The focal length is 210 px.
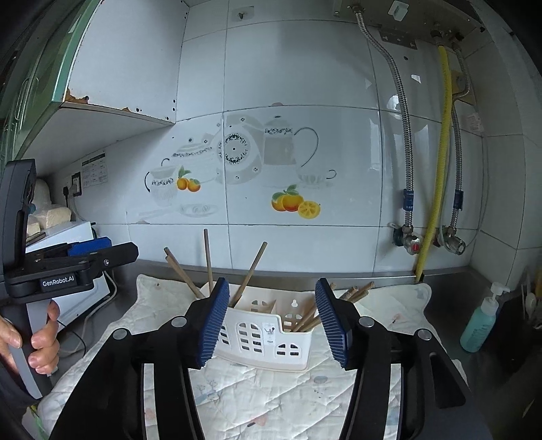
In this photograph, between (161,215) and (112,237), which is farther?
(112,237)

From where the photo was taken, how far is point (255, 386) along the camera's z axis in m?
0.281

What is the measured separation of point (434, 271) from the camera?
15.42 inches

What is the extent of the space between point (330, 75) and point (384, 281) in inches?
18.19

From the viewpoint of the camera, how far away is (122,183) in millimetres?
479

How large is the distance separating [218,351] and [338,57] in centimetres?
65.6

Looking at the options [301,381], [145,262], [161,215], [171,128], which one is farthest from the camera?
[145,262]

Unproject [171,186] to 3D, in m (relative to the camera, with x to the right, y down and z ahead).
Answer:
(-0.236, -0.106, 0.456)

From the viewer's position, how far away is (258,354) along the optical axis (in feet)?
1.028

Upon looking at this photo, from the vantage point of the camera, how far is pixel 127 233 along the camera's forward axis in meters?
0.523

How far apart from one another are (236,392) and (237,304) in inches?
6.42

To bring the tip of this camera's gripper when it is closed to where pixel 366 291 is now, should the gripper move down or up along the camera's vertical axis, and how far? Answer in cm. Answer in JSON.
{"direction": "down", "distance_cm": 3.6}

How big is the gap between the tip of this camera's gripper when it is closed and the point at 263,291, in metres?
0.228

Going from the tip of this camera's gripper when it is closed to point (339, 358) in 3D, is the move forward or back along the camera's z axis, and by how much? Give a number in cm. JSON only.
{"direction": "back", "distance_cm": 5.8}

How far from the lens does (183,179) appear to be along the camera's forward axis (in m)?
0.446

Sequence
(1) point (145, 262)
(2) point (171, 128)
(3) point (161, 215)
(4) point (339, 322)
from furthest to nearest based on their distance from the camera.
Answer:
1. (1) point (145, 262)
2. (3) point (161, 215)
3. (2) point (171, 128)
4. (4) point (339, 322)

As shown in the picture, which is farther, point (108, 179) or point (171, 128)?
point (108, 179)

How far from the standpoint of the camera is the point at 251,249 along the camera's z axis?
467 millimetres

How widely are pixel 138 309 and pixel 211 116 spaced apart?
52.8cm

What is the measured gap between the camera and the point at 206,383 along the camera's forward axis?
28.0cm

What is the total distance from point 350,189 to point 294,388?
0.389m

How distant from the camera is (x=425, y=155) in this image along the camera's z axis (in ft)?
1.119

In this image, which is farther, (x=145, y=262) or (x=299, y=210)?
(x=145, y=262)

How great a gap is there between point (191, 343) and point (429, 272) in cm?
53.5

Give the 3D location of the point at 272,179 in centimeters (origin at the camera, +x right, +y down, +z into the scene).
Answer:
(0.4, -10.4, 41.6)

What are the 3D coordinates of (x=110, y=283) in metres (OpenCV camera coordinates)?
(-0.541, 0.182, 0.540)

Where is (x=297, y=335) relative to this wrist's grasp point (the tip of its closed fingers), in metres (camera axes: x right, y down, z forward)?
(0.040, 0.123, 0.157)
